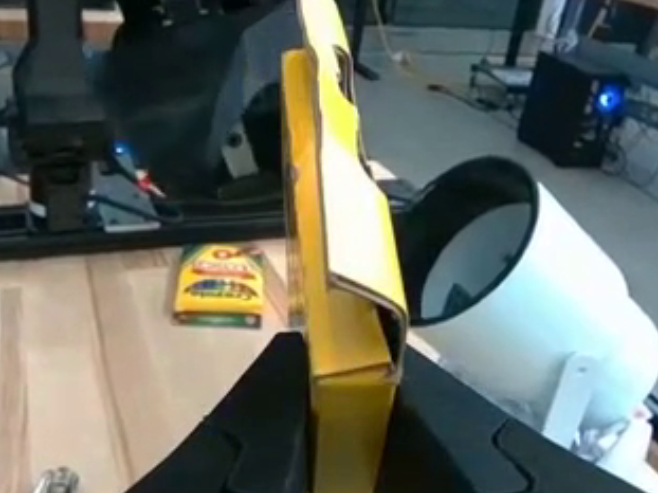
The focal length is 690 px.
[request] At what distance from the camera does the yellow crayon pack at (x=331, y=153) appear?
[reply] The depth is 0.100 meters.
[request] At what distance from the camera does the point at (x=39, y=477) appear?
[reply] The depth is 0.390 meters.
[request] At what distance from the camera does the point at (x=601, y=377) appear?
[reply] The depth is 0.385 meters.
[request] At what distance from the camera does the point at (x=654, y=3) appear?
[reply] The depth is 3.318 meters.
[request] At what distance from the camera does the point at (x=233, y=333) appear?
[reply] The depth is 0.543 meters.
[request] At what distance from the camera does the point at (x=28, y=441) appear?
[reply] The depth is 0.414 meters.
